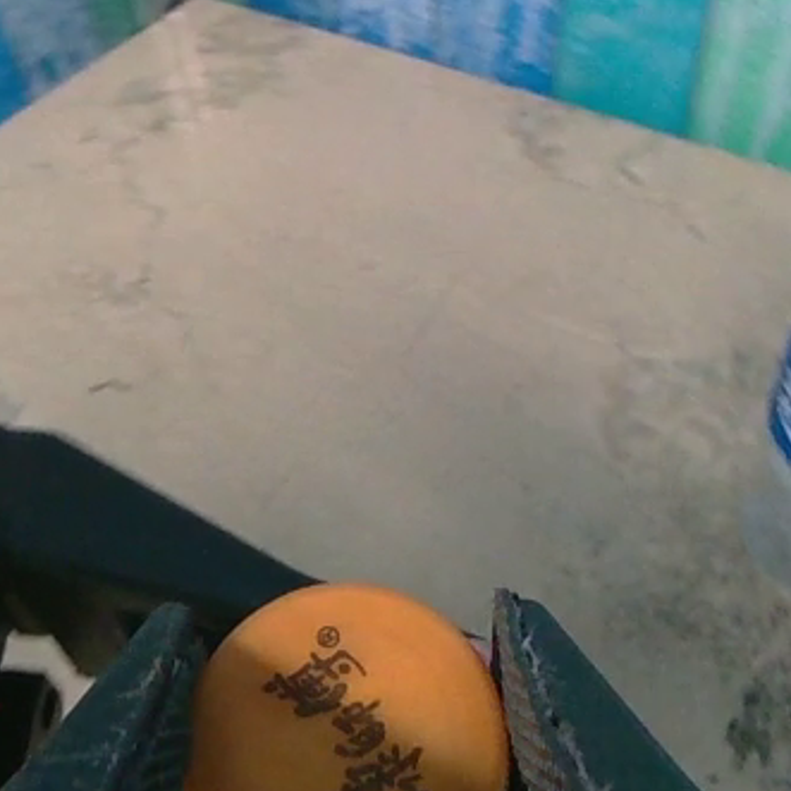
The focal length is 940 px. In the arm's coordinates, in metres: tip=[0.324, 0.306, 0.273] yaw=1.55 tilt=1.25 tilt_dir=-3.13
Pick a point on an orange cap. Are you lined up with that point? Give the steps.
Orange cap: pixel (342, 746)
Where the gripper would land if lowered vertically: (351, 653)
Offset right in the image ≈ 0.000 m
Offset up in the image ≈ -0.011 m
Image right, in the arm's axes = (cos(yaw), sin(yaw)) = (cos(1.55), sin(1.55)) = (0.021, 1.000)
Image up, in the arm's axes = (-sin(yaw), cos(yaw)) = (-1.000, 0.021)
Move = offset right × image right + offset up × image up = 0.000 × (0.021, 1.000) + (-0.011) × (-1.000, 0.021) = (0.011, 0.000) m
Target = tip + move = (0.324, 0.306) + (0.011, 0.000) = (0.335, 0.306) m
Length of the move = √(0.011² + 0.000²) = 0.011 m
Lined up (within 0.02 m)? 0.011 < 0.02, so yes
